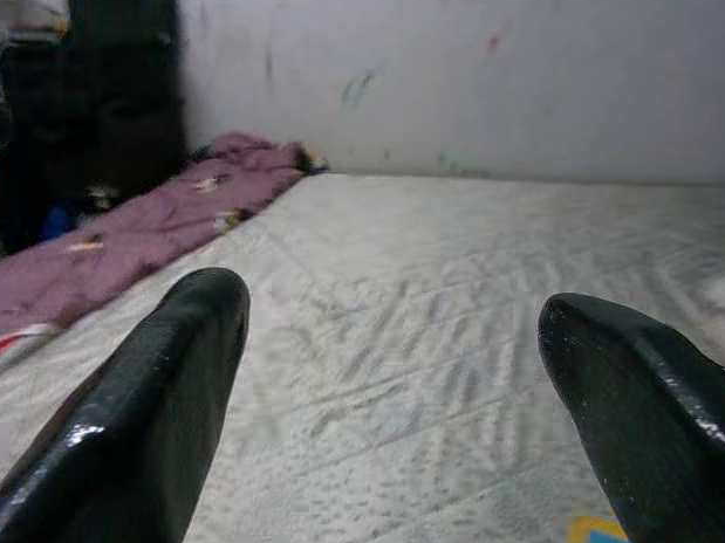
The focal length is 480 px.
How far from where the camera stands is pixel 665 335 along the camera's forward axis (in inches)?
2.85

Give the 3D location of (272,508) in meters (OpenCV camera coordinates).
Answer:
(-0.094, 0.248, 0.497)

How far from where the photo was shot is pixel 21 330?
803mm

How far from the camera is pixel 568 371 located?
9.0 centimetres

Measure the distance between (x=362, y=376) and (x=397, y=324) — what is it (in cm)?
14.2

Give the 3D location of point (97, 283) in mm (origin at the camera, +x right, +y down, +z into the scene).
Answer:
(-528, 25, 952)

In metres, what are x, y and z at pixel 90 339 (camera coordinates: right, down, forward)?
(-0.469, 0.118, 0.822)

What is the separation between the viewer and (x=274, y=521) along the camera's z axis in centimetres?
48.4

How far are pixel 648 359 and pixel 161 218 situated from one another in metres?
1.37

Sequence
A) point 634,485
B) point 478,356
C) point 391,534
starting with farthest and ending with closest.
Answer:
point 478,356 → point 391,534 → point 634,485

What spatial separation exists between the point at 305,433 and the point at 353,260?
0.50 m

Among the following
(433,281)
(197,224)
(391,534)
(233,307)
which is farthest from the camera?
(197,224)

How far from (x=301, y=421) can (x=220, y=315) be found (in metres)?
0.56

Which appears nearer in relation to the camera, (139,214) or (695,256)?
(695,256)

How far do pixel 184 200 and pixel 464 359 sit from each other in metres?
1.04

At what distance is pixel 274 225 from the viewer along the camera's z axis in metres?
1.27

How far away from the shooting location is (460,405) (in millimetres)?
615

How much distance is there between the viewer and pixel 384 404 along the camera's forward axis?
62.6cm

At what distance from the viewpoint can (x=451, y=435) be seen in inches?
22.41

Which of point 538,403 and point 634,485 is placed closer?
point 634,485

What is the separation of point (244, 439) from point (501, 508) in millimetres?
310

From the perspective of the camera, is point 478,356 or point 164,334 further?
point 478,356

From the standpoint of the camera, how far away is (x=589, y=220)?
115.9 cm
